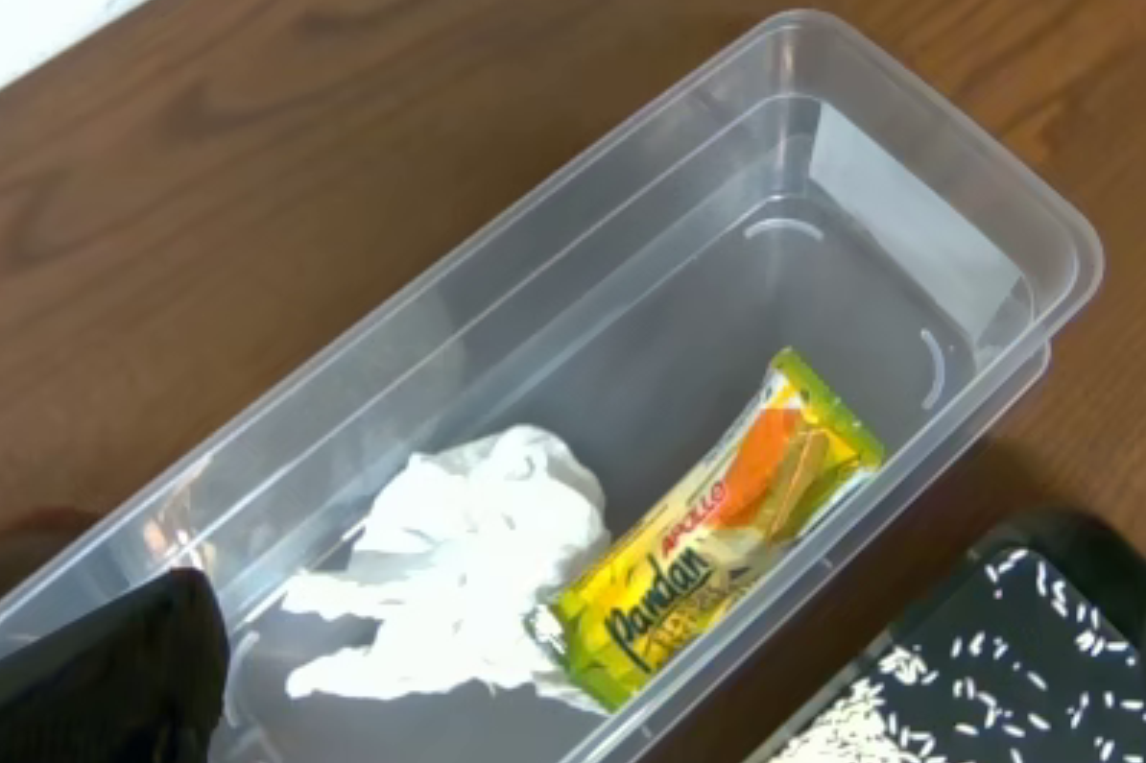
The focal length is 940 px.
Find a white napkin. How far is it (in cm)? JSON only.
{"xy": [459, 554], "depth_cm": 31.6}
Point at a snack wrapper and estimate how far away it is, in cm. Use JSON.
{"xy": [704, 539], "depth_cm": 32.1}
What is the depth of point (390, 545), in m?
0.327
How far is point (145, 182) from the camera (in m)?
0.423
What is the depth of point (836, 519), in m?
0.311
